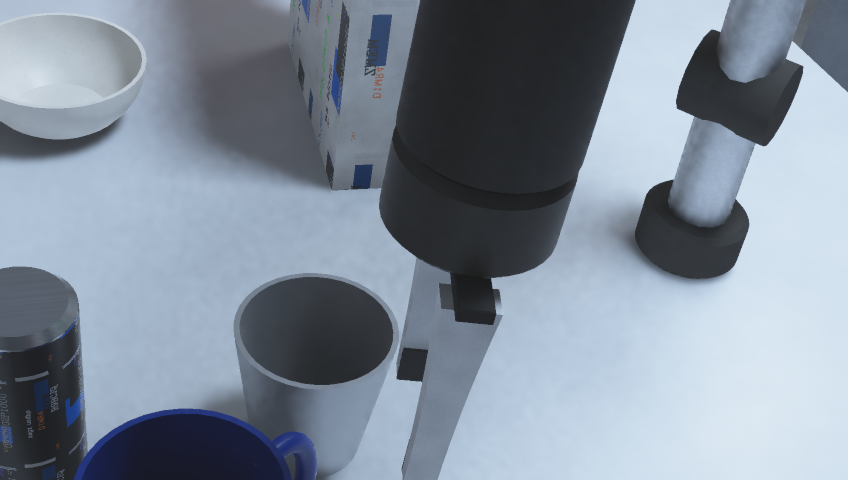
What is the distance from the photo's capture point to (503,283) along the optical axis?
0.815 meters

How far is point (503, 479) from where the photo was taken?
693mm

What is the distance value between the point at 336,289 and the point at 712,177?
26.7 centimetres

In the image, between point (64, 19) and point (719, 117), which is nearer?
point (719, 117)

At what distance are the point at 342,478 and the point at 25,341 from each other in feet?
0.661

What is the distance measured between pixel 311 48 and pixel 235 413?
0.305 metres

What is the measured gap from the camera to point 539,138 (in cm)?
39.5

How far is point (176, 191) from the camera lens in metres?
0.843

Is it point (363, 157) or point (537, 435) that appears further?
point (363, 157)

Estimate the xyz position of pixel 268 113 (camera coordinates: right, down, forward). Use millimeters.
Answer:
(-112, -91, 923)

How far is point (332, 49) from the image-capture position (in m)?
0.833

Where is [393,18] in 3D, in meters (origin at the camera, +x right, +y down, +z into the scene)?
(-0.019, -0.135, 0.786)

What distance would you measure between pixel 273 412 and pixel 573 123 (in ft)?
0.963

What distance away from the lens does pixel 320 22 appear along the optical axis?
0.866 meters

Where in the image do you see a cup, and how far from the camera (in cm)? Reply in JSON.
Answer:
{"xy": [314, 350], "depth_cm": 69.9}

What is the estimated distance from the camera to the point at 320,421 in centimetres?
63.5

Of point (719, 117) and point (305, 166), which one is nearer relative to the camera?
point (719, 117)

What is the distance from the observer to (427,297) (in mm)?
510
